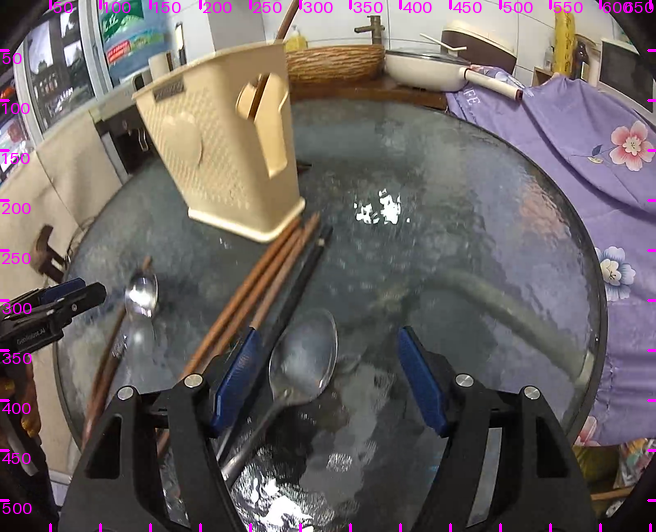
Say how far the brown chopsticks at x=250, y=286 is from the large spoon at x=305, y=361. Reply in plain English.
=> It's about 2.7 inches.
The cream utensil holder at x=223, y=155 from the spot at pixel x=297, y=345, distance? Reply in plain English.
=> Approximately 5.4 inches.
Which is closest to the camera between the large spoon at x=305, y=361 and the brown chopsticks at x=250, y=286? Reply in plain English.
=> I'd say the large spoon.
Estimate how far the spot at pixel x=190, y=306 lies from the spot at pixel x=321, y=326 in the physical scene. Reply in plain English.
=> About 4.1 inches, straight-line.
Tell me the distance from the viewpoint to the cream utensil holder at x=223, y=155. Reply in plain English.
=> 6.0 inches, roughly.
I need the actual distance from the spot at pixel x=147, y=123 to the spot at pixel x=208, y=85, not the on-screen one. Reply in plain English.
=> Around 4.5 inches.
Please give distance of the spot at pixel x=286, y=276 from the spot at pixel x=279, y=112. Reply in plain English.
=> ~4.8 inches
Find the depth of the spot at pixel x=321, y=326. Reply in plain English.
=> Maybe 6.3 inches.
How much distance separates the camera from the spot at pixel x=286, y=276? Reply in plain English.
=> About 7.2 inches from the camera.
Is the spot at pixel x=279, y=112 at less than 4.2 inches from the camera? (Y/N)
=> N
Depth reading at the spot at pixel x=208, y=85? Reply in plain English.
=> 4.2 inches.
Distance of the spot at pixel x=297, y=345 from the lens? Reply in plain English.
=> I'd estimate 6.0 inches.
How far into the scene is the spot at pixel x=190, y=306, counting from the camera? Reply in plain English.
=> I'd estimate 6.9 inches.
